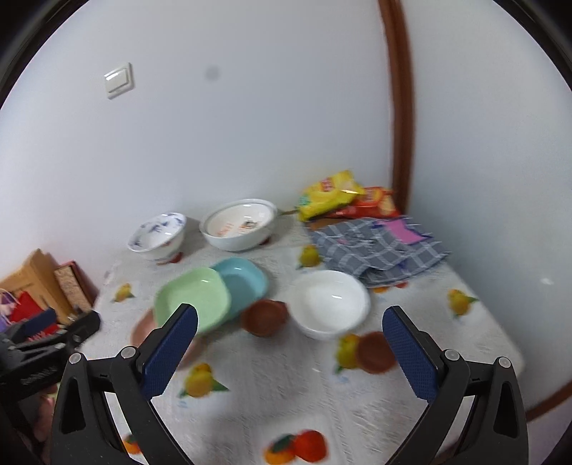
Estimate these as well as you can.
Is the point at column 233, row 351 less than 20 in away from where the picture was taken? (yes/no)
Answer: Yes
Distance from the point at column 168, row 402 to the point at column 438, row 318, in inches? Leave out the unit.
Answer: 18.6
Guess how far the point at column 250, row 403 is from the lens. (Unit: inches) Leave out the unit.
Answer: 9.7
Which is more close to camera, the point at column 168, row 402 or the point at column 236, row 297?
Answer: point at column 168, row 402
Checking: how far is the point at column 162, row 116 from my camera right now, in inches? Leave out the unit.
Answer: 17.2
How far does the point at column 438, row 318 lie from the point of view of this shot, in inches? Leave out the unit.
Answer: 12.4
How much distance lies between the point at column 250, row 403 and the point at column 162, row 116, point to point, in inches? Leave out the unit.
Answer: 25.7
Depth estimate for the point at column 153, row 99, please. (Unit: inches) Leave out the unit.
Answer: 15.7
